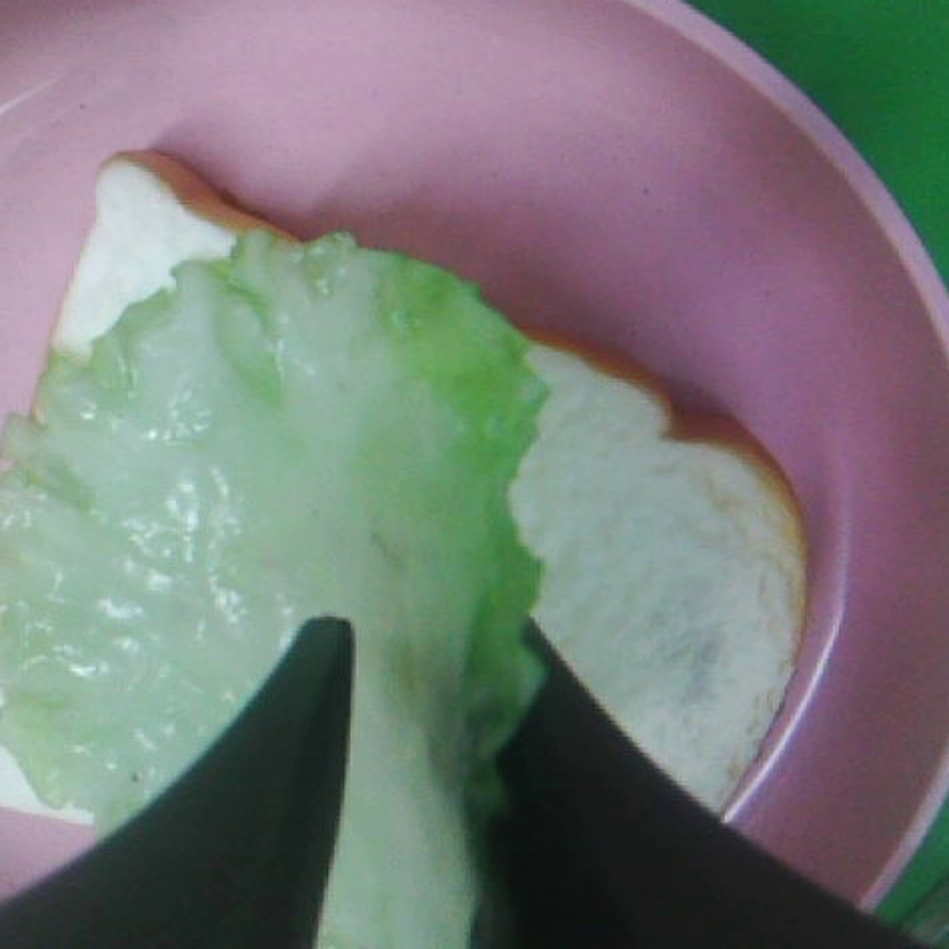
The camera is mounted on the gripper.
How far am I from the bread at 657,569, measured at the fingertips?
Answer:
0.051 metres
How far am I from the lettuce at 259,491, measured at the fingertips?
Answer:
0.031 metres
